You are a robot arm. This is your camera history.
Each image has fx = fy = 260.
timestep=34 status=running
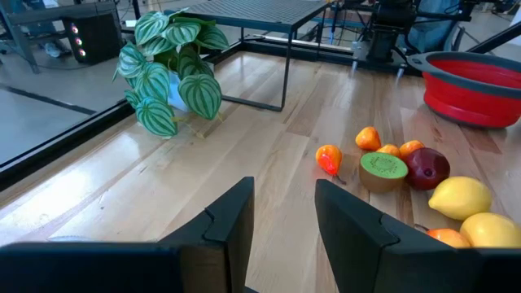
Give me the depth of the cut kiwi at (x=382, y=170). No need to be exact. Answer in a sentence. The cut kiwi at (x=382, y=170) lies at roughly 28 cm from the camera.
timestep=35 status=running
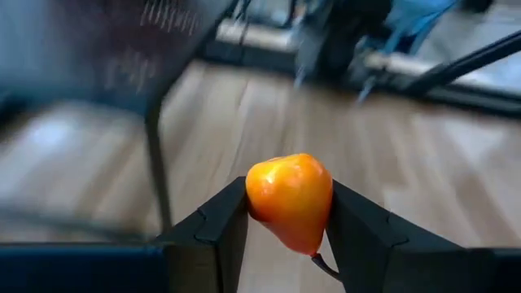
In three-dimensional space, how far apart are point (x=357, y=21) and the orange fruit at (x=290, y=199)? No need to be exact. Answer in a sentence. A straight line from point (x=357, y=21) to the orange fruit at (x=290, y=199) would be 37 cm long.
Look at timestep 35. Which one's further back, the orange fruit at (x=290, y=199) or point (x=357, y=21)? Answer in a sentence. Comparing how far the orange fruit at (x=290, y=199) and point (x=357, y=21) are from the camera, the farther is point (x=357, y=21).
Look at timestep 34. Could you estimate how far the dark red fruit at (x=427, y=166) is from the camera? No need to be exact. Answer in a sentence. The dark red fruit at (x=427, y=166) lies at roughly 28 cm from the camera.
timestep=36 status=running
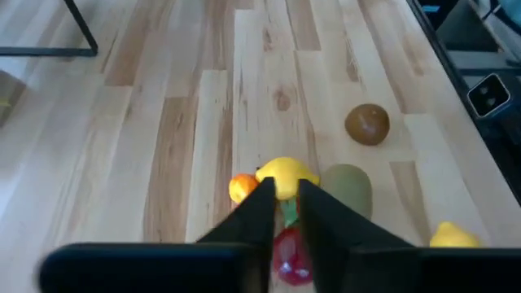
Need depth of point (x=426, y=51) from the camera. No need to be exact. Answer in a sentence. From the viewpoint of this photo, point (x=426, y=51) is 41 cm away.
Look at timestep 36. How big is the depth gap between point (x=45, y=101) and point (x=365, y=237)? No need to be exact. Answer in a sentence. Relative to the camera, point (x=45, y=101) is deeper than point (x=365, y=237) by 26 cm.
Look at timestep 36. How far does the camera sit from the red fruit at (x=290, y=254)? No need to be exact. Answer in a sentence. The red fruit at (x=290, y=254) is at a depth of 21 cm.
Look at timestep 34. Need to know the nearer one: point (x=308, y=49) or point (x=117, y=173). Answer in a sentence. Between point (x=308, y=49) and point (x=117, y=173), the one more in the foreground is point (x=117, y=173).
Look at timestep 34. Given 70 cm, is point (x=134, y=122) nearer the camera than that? yes
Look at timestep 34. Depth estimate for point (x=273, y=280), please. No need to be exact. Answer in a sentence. Measured from the camera, point (x=273, y=280) is 21 cm away.
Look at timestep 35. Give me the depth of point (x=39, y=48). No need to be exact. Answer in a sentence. The distance from the camera to point (x=39, y=48) comes out to 14 cm.
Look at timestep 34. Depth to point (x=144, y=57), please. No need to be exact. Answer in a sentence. From where the picture was taken, point (x=144, y=57) is about 37 cm away.
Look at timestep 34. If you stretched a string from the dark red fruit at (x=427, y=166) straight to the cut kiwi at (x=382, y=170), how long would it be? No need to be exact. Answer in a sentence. Taking depth into account, the dark red fruit at (x=427, y=166) and the cut kiwi at (x=382, y=170) are 5 cm apart.
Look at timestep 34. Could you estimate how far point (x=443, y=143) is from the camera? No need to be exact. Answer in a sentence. The range from the camera to point (x=443, y=143) is 39 cm.
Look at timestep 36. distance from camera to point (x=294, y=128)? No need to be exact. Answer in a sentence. Seen from the camera, point (x=294, y=128) lies at a depth of 32 cm.
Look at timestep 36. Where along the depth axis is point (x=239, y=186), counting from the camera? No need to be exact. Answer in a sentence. Point (x=239, y=186) sits 25 cm from the camera.
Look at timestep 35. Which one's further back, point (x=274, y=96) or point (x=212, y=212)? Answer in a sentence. Of point (x=274, y=96) and point (x=212, y=212), the more distant from the viewpoint is point (x=274, y=96).
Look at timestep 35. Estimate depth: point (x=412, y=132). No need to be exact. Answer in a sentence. Seen from the camera, point (x=412, y=132) lies at a depth of 38 cm.
